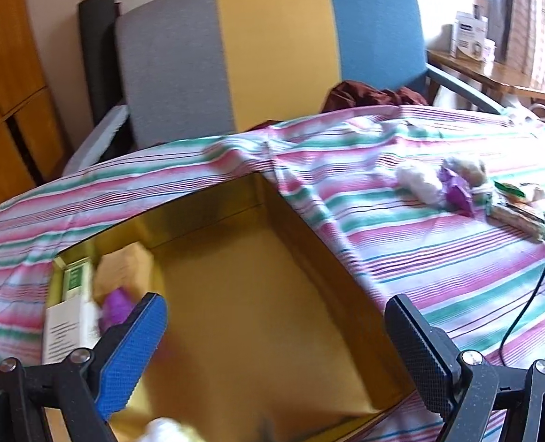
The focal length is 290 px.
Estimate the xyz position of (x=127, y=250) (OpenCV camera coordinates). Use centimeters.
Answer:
(-15.5, 3.2, 27.9)

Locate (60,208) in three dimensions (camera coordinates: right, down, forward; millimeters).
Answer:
(-384, -20, 421)

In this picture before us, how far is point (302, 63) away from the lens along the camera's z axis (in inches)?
33.15

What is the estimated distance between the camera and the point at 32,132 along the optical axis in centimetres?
82.1

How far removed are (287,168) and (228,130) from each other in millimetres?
636

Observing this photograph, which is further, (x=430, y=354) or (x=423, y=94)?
(x=423, y=94)

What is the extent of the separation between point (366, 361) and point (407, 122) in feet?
1.337

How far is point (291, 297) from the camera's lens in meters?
0.262

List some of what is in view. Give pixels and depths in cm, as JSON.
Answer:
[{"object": "green-and-white carton", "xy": [73, 308], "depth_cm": 20.8}, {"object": "tabletop", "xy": [442, 260], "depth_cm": 26.8}, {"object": "tan sponge", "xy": [127, 268], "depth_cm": 26.5}, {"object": "open gold tin", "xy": [258, 288], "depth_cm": 27.3}]

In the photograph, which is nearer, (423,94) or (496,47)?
(423,94)

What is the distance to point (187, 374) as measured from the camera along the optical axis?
0.214 m

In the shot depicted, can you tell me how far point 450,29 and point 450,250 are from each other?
1.442 metres

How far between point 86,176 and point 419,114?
2.126 feet

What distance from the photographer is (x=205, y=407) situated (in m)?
0.191

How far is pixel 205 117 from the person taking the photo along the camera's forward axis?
913 millimetres

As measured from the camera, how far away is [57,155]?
3.302 feet

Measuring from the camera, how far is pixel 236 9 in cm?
74.3

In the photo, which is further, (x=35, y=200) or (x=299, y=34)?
(x=299, y=34)
